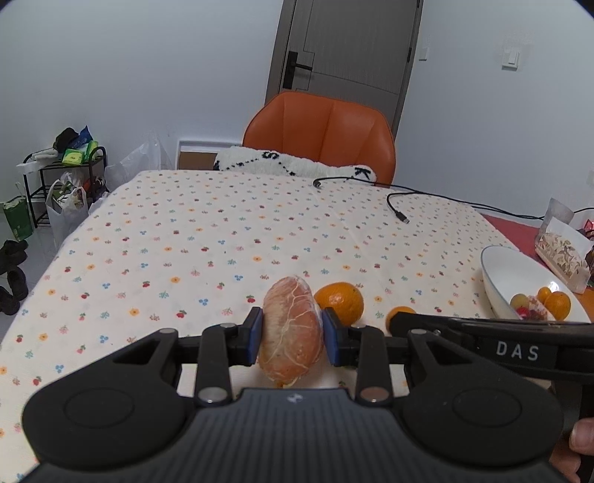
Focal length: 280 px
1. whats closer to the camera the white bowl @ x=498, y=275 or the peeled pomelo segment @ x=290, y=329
the peeled pomelo segment
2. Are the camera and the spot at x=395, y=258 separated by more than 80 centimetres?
no
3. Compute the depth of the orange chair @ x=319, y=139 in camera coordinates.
approx. 84.5 centimetres
